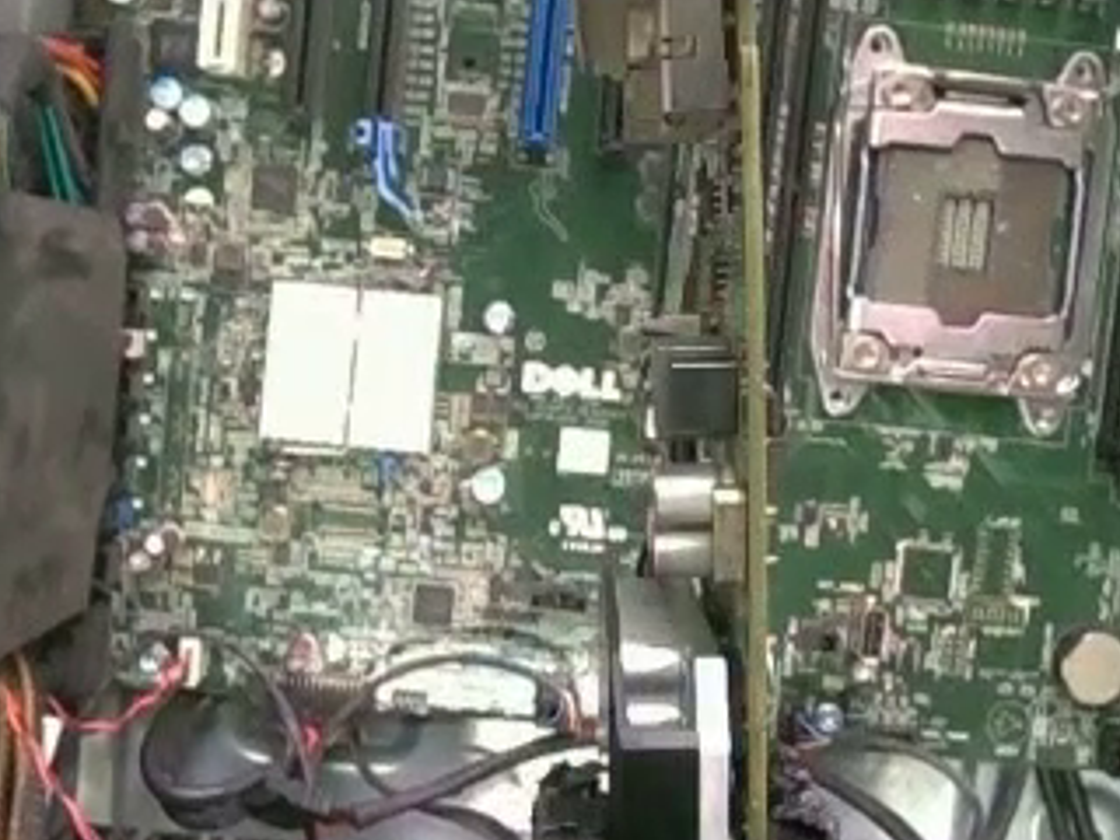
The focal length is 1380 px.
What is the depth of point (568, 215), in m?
0.36
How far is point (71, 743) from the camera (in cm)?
34.2
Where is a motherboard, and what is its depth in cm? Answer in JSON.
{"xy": [404, 376], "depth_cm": 36.0}
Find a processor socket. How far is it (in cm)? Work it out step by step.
Position in the image: (964, 239)
Edges: (947, 389), (974, 75)
Size in the image = sqrt((974 - 947)**2 + (389 - 75)**2) = 315 px
Real size ~ 8.3 cm
Depth = focal length * real size / size in the image = 1380 * 8.3 / 315 = 36.4 cm
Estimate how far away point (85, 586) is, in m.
0.34
